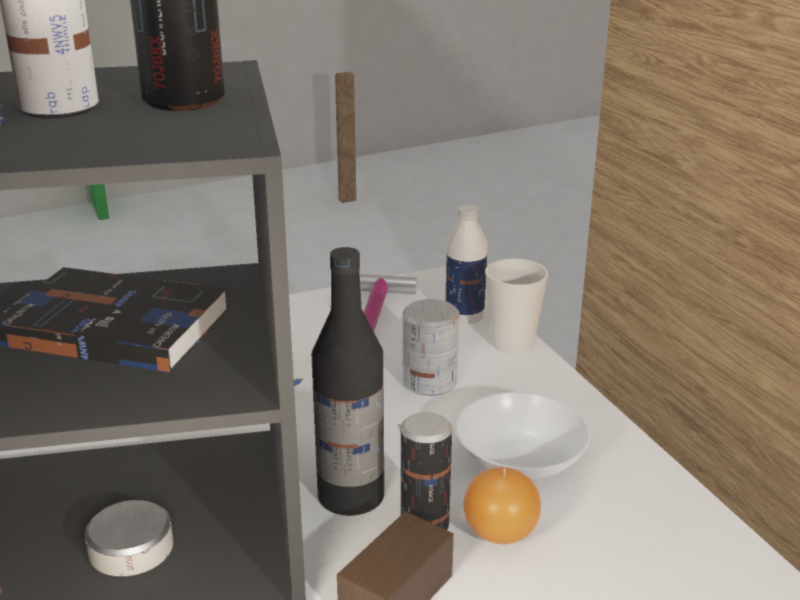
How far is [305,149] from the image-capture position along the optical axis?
3.907 metres

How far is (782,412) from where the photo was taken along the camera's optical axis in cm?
139.5

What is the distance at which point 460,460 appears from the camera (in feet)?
3.913

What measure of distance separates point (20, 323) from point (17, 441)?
159 millimetres

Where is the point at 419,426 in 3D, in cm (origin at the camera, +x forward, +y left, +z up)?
(102.1, -2.0, -12.9)

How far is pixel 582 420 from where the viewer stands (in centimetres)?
119.2

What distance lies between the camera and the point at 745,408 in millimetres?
1468

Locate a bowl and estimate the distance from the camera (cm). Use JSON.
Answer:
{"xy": [523, 433], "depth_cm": 123.2}

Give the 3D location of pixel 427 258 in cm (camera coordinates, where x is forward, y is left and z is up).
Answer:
(316.3, -8.7, 13.1)

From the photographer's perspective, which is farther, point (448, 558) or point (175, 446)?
point (175, 446)

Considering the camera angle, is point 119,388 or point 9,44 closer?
point 9,44

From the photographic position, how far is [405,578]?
3.069 ft

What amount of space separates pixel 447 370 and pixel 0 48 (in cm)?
252.4

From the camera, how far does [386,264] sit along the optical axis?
122.96 inches

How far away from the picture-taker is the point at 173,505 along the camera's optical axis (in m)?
1.097

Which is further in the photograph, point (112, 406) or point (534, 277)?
point (534, 277)

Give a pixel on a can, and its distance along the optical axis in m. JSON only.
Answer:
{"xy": [430, 347], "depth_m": 1.281}

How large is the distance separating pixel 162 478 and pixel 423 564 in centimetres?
35.1

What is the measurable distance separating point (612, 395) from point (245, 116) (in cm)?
113.5
